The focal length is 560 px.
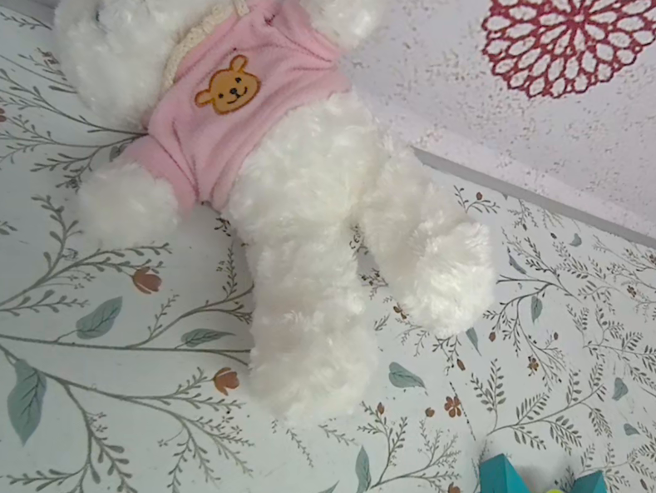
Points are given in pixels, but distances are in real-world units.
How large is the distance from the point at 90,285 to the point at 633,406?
45.9 centimetres

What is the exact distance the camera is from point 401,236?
1.099ft

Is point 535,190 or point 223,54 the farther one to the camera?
point 535,190

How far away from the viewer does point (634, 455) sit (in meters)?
0.452

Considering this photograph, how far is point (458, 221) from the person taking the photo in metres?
0.324

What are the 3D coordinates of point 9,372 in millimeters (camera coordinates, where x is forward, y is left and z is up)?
(314, 153, -61)

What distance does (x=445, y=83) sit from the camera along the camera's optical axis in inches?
20.42

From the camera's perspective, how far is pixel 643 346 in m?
0.534

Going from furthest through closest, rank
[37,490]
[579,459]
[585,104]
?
1. [585,104]
2. [579,459]
3. [37,490]

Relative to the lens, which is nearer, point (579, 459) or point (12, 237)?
point (12, 237)

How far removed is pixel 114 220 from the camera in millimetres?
348

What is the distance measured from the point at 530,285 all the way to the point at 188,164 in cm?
31.6

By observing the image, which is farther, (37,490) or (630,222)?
(630,222)

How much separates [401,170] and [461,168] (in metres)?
0.225

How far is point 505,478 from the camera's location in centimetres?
36.0

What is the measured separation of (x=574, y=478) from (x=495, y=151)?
12.72 inches

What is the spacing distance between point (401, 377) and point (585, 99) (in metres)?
0.330

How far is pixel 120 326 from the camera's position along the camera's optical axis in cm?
34.7

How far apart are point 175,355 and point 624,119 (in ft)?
1.573

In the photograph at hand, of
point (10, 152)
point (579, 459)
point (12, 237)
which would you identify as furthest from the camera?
point (579, 459)

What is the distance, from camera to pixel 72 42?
372 millimetres

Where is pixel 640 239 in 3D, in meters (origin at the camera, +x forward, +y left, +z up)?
(0.632, -0.386, 0.010)

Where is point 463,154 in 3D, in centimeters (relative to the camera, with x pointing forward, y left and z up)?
(58.2, -14.5, 9.1)
